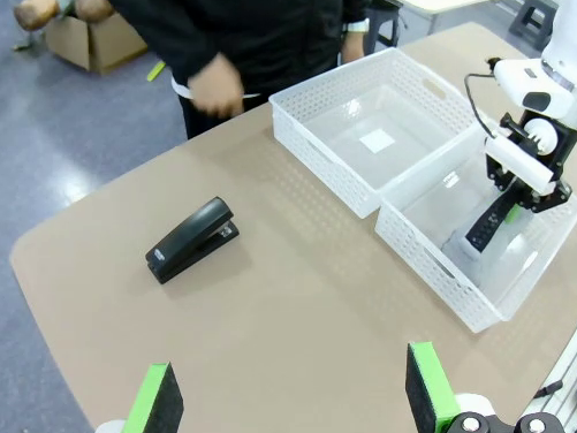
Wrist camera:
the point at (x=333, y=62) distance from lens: 87.6cm.
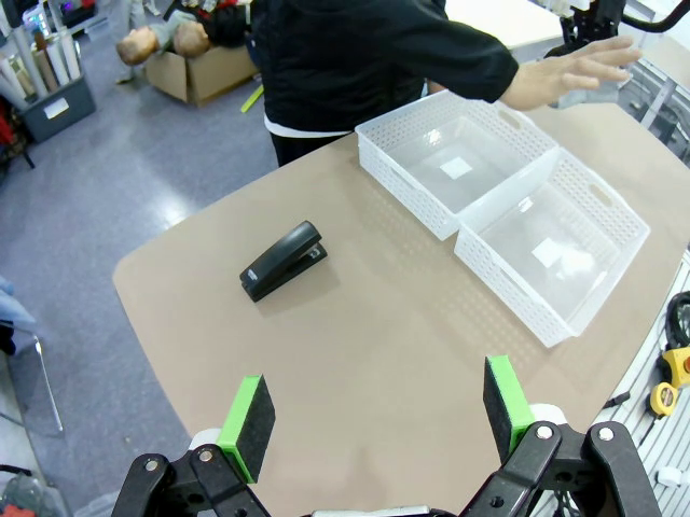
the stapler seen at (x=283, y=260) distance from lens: 47.5cm.
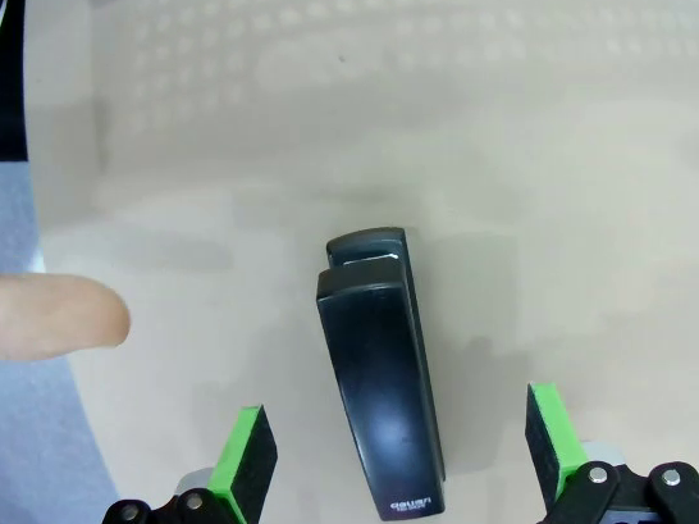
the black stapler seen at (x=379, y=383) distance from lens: 14.3cm.
